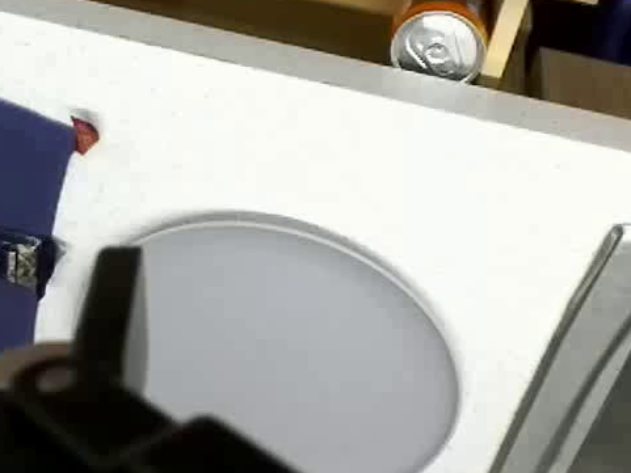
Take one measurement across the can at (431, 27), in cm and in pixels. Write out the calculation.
Actual span ~ 5.4 cm
Edge pixels: (395, 19), (487, 40)
Span in pixels = sqrt((487 - 395)**2 + (40 - 19)**2) = 94 px
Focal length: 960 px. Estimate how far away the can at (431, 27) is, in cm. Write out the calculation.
Distance from the camera = focal length * actual span / span in pixels = 960 * 5.4 / 94 = 55.1 cm
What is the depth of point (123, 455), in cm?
9.4
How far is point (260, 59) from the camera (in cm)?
54.1
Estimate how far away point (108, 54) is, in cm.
54.8
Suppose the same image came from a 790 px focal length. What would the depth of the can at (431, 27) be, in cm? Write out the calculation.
Distance from the camera = focal length * actual span / span in pixels = 790 * 5.4 / 94 = 45.4 cm
